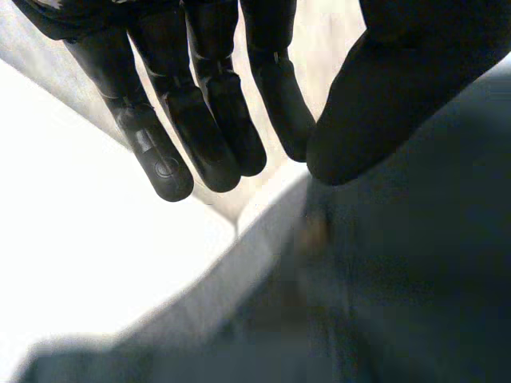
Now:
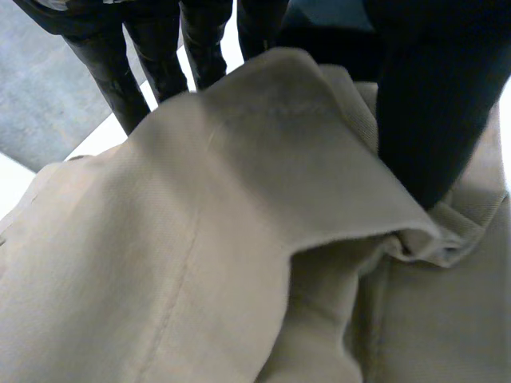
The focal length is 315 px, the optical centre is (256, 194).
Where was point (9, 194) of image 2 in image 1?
[211, 244]
